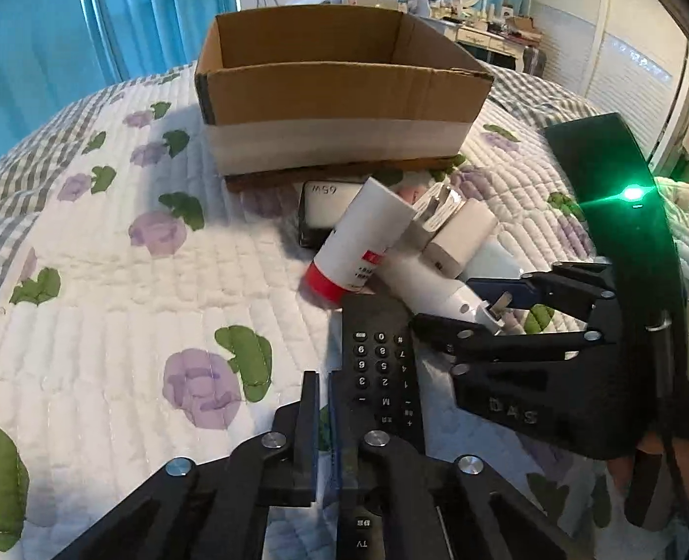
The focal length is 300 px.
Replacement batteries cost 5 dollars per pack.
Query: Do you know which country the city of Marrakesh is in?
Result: Marrakesh is in Morocco.
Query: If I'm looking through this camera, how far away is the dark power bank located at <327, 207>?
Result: It's about 20.0 centimeters away.
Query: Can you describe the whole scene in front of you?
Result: I see a bed covered with a white quilted spread patterned with purple flowers and green leaves. An open cardboard box sits toward the back, with a black remote, a white cylinder with a red end and some white items that look like chargers in front of it. Black gripper parts reach in from the bottom and right, and blue curtains hang in the background.
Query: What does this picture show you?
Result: It shows a cardboard box and a small pile of household items, including a black remote, on a floral bedspread with black gripper parts in view.
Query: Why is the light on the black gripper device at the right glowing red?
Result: The light on that device is actually glowing green, not red.
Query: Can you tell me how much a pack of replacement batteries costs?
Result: 5 dollars
